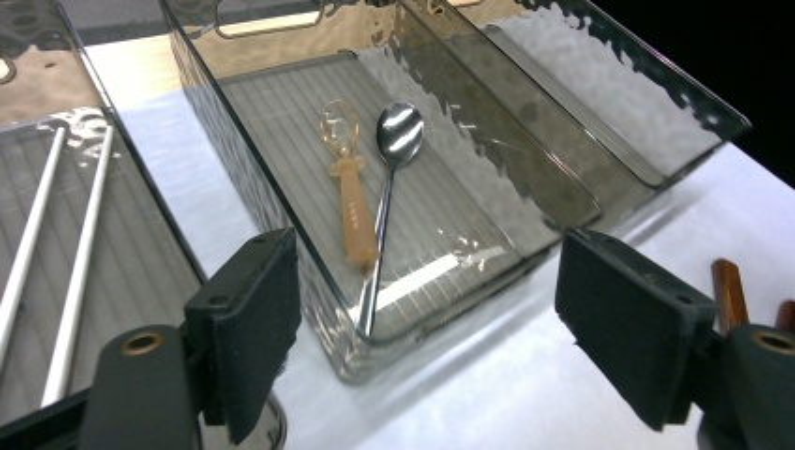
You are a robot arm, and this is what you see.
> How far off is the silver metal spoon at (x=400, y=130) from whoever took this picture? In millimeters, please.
Looks like 288 mm.
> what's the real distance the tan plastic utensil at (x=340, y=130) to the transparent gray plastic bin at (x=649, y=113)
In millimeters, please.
Around 276 mm.
